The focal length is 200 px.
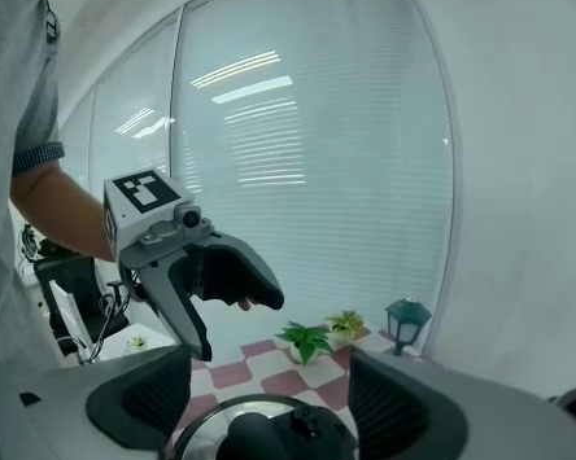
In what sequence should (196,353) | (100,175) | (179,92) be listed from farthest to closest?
(100,175), (179,92), (196,353)

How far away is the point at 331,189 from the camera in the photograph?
0.62m

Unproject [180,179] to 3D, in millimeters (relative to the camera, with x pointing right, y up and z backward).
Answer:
(-473, 239, -806)

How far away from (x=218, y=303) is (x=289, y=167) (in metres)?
0.65

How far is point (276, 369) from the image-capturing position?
0.36 meters

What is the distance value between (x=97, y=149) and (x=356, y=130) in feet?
5.51

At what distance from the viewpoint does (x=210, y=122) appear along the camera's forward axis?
0.73m

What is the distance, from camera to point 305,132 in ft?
2.05

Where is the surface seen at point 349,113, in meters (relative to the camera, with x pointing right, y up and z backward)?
(0.195, 0.366, -0.575)

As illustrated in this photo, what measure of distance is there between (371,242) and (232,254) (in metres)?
0.51

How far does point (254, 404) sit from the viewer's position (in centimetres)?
24.6

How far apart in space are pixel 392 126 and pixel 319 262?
0.48 m

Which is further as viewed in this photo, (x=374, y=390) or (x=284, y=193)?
(x=284, y=193)

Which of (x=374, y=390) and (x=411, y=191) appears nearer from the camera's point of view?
(x=374, y=390)

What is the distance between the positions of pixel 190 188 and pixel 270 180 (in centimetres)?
38.0

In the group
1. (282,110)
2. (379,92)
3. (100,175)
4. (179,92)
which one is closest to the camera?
(379,92)

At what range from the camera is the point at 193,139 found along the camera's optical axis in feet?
2.50

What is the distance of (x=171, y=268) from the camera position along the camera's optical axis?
0.492 feet

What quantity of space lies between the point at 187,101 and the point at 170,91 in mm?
149

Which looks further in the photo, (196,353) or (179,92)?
(179,92)

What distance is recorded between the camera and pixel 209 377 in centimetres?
31.5

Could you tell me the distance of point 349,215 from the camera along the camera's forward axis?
61.0 centimetres

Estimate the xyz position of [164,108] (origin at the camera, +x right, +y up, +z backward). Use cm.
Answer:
(-58.4, 62.0, -79.3)
